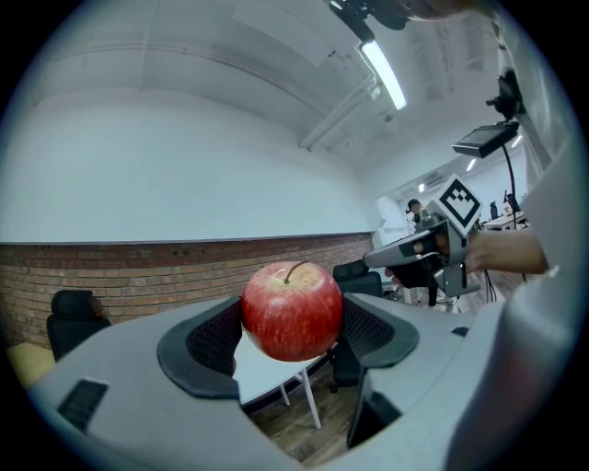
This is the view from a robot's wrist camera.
What depth does the camera see the surface at (351, 284) at? No need to be exact. Reply in plain English.
4 feet, roughly.
What depth does the camera see the surface at (371, 178) at? No need to be exact. Reply in plain English.
9 feet, roughly.
What depth does the camera see the surface at (342, 217) at? No need to be exact. Reply in plain English.
6 feet, roughly.
What depth does the camera see the surface at (386, 170) at? No need to be exact. Reply in plain English.
8 feet, roughly.
What depth does the camera see the surface at (311, 165) at? No need to be exact. Reply in plain English.
6 feet, roughly.
